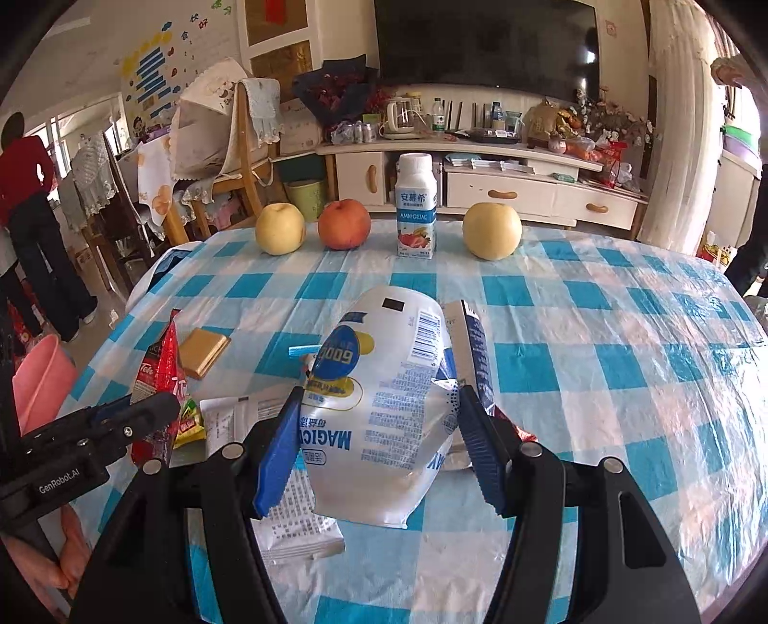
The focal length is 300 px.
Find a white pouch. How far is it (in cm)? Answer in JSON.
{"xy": [389, 403], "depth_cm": 10.2}
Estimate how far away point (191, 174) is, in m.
1.198
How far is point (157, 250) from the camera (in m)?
1.218
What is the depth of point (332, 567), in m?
0.135
